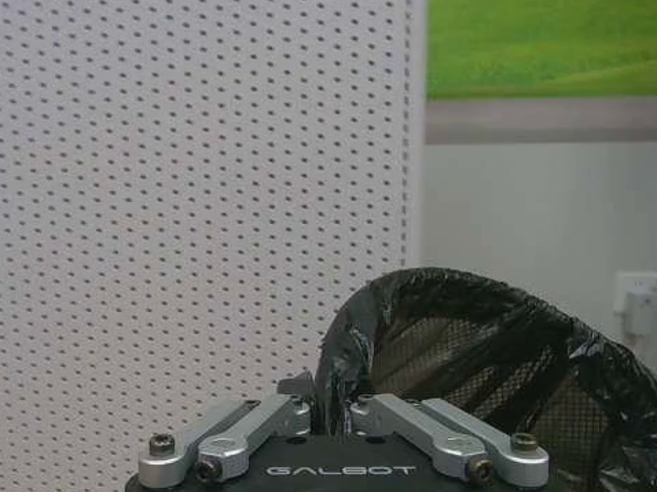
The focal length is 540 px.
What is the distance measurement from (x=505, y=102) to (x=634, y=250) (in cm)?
39.6

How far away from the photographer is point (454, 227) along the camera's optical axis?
1.104 meters

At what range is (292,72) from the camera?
1.819 feet

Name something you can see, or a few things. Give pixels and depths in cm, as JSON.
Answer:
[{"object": "bin", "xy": [514, 382], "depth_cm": 28.7}]

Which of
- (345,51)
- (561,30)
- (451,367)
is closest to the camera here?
(451,367)

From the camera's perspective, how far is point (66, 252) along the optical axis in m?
0.573

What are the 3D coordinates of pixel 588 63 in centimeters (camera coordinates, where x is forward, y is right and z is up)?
(106.5, 49.5, 34.7)

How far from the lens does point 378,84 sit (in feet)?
1.827

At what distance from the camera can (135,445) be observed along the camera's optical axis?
603 millimetres

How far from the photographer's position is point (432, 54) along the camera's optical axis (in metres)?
1.057

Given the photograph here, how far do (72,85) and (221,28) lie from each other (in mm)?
169

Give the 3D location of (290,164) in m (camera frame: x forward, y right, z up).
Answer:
(0.565, -0.040, 0.085)

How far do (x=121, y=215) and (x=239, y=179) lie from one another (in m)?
0.134

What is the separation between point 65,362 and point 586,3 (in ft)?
3.550

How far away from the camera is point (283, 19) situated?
1.799ft

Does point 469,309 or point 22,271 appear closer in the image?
point 469,309

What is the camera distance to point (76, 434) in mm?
597
